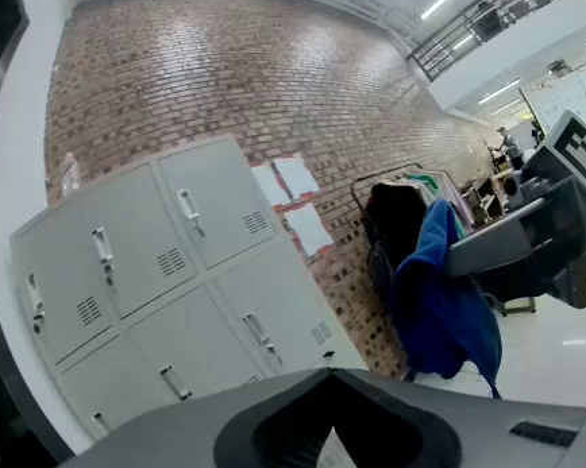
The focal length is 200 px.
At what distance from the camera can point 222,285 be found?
60.0 centimetres

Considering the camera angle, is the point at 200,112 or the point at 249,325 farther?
the point at 200,112

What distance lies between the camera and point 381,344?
3.858ft

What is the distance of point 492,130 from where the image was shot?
10.778ft

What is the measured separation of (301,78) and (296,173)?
103.3 cm

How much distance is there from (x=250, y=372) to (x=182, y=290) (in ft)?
1.030

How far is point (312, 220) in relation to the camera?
49.03 inches

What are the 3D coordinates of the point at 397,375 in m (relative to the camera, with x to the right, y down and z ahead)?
(0.746, 1.054, 1.153)

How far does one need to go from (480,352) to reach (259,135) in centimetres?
145.0

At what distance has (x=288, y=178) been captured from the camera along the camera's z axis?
127.5cm

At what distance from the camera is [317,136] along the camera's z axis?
147.3 cm

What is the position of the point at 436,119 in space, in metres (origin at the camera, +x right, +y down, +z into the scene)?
(2.142, -1.922, 2.565)

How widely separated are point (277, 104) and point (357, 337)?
5.663ft

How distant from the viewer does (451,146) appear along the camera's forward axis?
2518mm

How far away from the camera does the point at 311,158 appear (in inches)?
54.75

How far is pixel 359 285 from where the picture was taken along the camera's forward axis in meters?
1.241

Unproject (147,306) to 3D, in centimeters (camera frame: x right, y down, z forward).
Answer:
(-41.6, 18.7, 51.3)

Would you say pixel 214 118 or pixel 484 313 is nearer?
pixel 484 313

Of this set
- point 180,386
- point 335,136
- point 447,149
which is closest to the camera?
point 180,386

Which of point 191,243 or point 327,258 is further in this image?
point 327,258

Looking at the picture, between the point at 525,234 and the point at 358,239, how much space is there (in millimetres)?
1290

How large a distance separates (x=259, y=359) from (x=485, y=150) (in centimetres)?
600.5

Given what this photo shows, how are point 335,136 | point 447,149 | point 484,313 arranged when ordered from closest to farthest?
point 484,313, point 335,136, point 447,149
